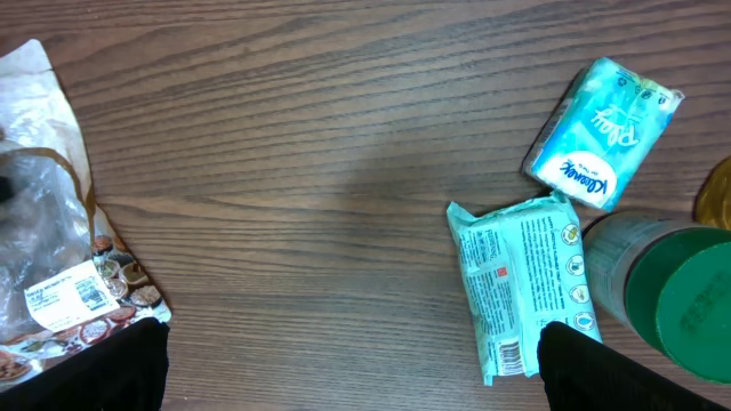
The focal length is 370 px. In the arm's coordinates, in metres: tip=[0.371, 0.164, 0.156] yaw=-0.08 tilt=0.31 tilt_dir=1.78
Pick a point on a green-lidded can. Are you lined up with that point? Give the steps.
Green-lidded can: pixel (658, 260)
Where the gripper would land: (385, 223)
Error right in the picture ≈ 0.129 m
Error up in the picture ≈ -0.001 m
Picture right, in the arm's axes = (cos(yaw), sin(yaw)) = (cos(-0.08), sin(-0.08)) = (0.997, -0.080)
Picture up, in the arm's axes = (-sin(yaw), cos(yaw)) = (0.080, 0.997)
Move = error right × picture right + error up × picture up = 0.129 × (0.997, -0.080) + (-0.001) × (0.080, 0.997) = (0.129, -0.011) m
Goal = tip + move = (0.371, 0.164) + (0.129, -0.011) = (0.500, 0.153) m
Length of the move = √(0.129² + (-0.011)²) = 0.129 m
Lined up (within 0.02 m)? 0.129 ≥ 0.02, so no
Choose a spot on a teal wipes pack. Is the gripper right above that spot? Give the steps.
Teal wipes pack: pixel (612, 115)
Where the gripper would land: (385, 223)
Error right in the picture ≈ 0.128 m
Error up in the picture ≈ 0.069 m
Picture right, in the arm's axes = (cos(yaw), sin(yaw)) = (cos(-0.08), sin(-0.08)) = (0.997, -0.080)
Picture up, in the arm's axes = (-sin(yaw), cos(yaw)) = (0.080, 0.997)
Move = error right × picture right + error up × picture up = 0.128 × (0.997, -0.080) + 0.069 × (0.080, 0.997) = (0.133, 0.059) m
Goal = tip + move = (0.371, 0.164) + (0.133, 0.059) = (0.504, 0.223) m
Length of the move = √(0.133² + 0.059²) = 0.145 m
Lined up (within 0.02 m)? 0.145 ≥ 0.02, so no
